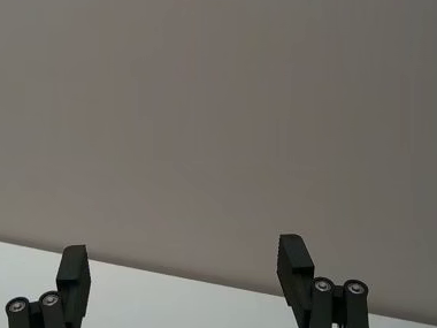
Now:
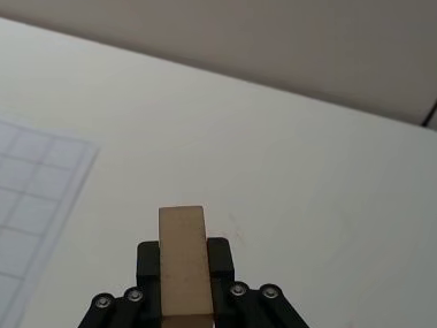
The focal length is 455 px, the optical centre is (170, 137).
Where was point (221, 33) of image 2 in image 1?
[266, 258]
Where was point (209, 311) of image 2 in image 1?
out of view
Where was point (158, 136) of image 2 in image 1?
out of view
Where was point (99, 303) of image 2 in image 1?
on the gripper
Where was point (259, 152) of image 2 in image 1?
out of view
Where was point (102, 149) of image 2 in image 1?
out of view
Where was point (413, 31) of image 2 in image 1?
out of view
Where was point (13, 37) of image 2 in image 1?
hidden
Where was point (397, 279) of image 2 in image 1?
out of view
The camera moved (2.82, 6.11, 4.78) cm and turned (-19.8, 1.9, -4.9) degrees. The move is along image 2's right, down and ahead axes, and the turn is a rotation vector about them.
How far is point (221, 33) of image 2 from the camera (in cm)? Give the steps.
Same point in image 1: (266, 258)
Lens distortion: small
With the camera's turn undone = (266, 258) rotated by (19.8, -1.9, 4.9) degrees = (244, 105)
Parallax in y = 105 - 33 = 72 px
Pixels from centre = 105 - 137 = -32 px
Depth = (focal length * move down - pixels from centre * move ahead) / parallax = (455 * 6.11 - (-32) * 4.78) / 72 = (2780.05 - (-152.96)) / 72 = 2933.01 / 72 = 40.7 cm
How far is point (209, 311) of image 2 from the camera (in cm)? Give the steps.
Same point in image 1: out of view, so can't triangulate
Estimated depth ≈ 14.6 cm
